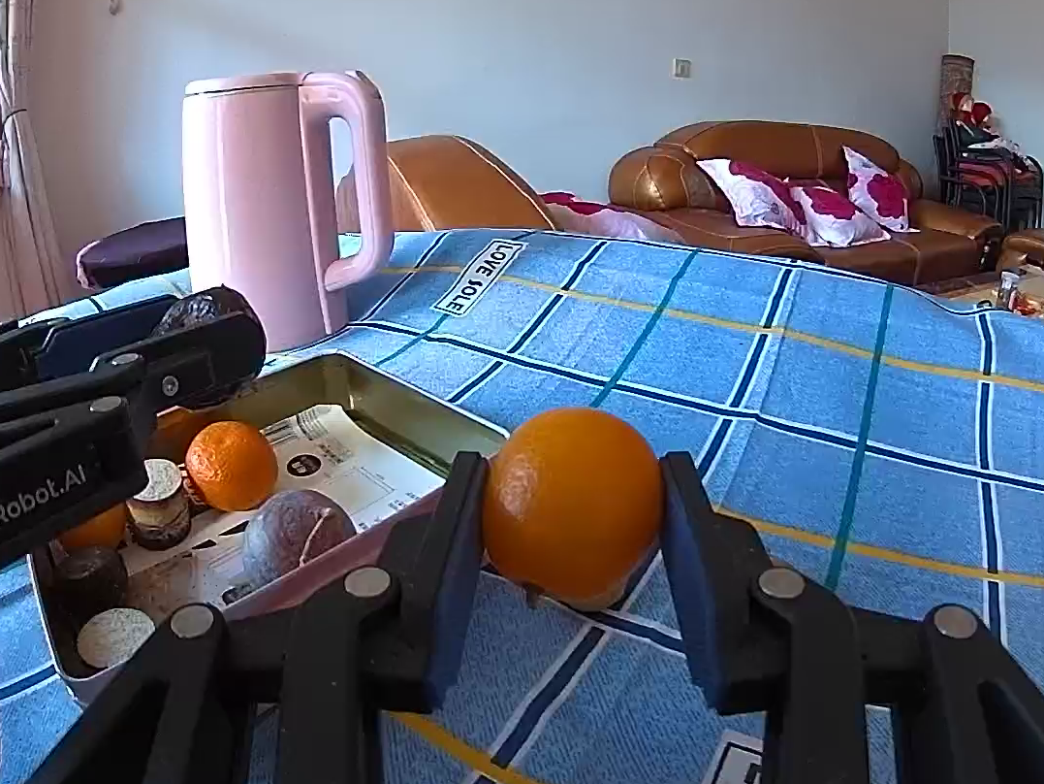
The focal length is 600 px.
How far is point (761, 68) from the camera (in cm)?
283.5
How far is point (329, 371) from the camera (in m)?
0.319
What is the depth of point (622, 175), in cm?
255.8
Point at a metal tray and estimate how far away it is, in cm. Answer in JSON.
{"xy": [387, 399], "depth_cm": 30.0}
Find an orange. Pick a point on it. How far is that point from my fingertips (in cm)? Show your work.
Where the fingertips would meet: at (572, 478), depth ≈ 12.9 cm
Orange: at (573, 503), depth ≈ 10.2 cm
Forward = object depth − fingertip depth = 10.2 − 12.9 = -2.7 cm
Right of the fingertips ≈ 0.0 cm
Down from the fingertips ≈ -0.3 cm
Straight-line distance = √(forward² + right² + down²) = √((-2.7)² + 0.0² + (-0.3)²) = 2.7 cm
